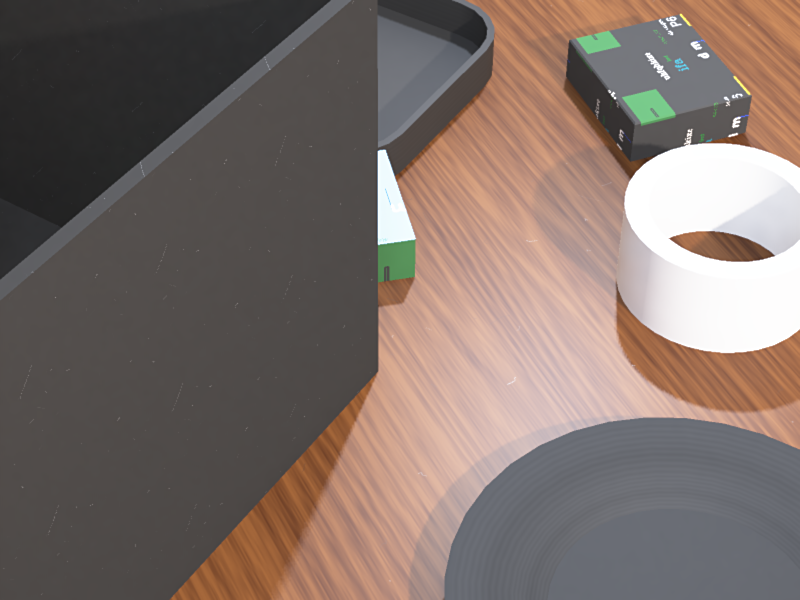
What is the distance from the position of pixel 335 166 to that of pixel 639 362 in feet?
0.68

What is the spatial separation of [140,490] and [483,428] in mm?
190

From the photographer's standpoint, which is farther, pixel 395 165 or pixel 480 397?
pixel 395 165

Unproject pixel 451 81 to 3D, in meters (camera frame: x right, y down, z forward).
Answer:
(0.028, -0.118, 0.977)

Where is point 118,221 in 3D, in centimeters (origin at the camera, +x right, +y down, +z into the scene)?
(-9.5, -2.7, 61.3)

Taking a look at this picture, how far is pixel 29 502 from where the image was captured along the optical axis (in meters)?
0.63

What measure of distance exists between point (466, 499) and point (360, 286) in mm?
105

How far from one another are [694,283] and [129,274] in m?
0.31

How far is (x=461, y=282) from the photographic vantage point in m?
0.90

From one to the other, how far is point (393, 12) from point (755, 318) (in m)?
0.32

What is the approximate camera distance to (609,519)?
786 mm

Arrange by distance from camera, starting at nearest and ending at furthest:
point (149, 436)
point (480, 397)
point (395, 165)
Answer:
point (149, 436) → point (480, 397) → point (395, 165)

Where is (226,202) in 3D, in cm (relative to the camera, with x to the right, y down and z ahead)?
(-6.4, -3.6, 67.0)

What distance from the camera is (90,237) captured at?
602 millimetres

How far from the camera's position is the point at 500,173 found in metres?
0.96

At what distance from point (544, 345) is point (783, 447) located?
12.8 cm

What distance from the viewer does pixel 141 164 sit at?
24.44 inches

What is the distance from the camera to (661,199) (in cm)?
89.9

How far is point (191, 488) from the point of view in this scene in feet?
2.42

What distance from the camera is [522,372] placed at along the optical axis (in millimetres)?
856

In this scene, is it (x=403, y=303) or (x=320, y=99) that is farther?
(x=403, y=303)

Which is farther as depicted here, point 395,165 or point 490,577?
point 395,165

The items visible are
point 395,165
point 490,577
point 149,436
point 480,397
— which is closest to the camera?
point 149,436
